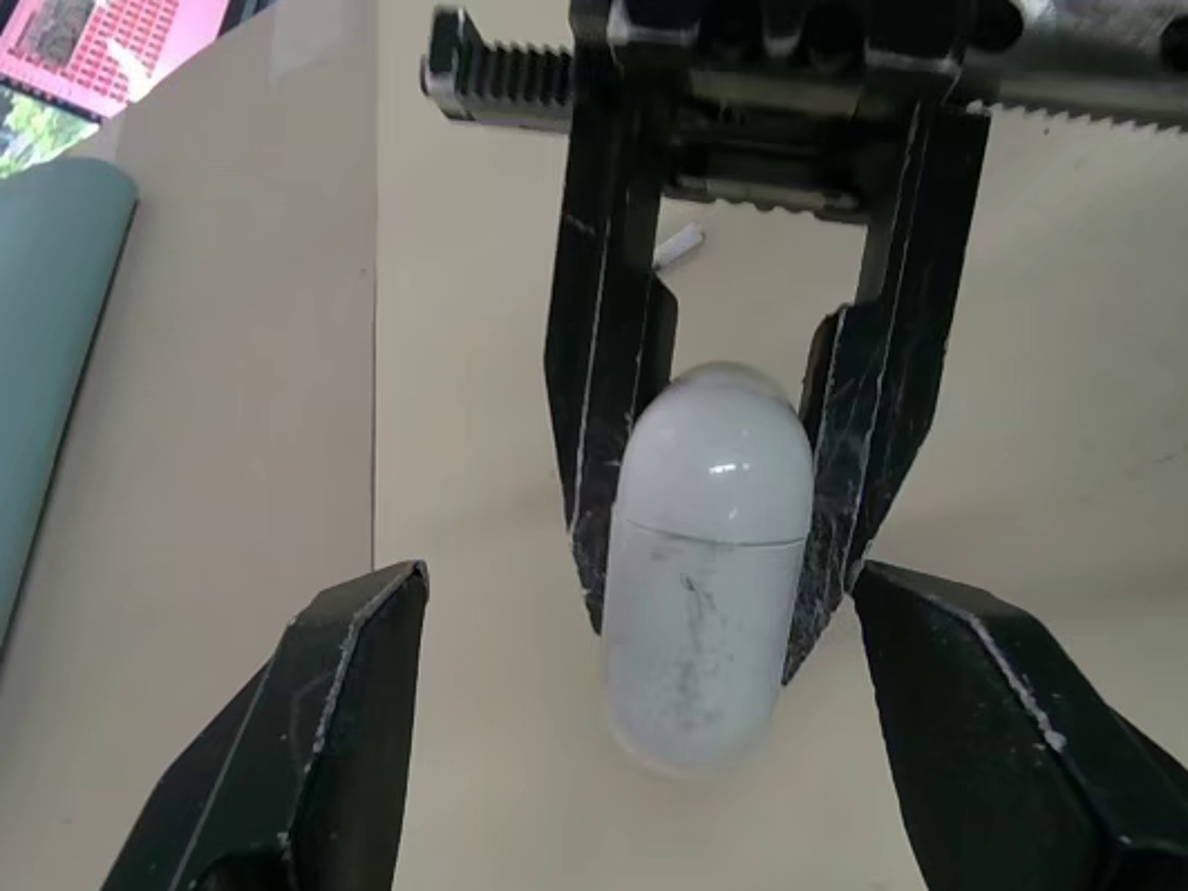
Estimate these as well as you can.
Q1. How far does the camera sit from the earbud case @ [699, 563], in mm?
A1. 95 mm from the camera.

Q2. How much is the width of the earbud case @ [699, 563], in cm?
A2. About 2.2 cm.

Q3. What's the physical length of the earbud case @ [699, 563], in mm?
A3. Roughly 49 mm.

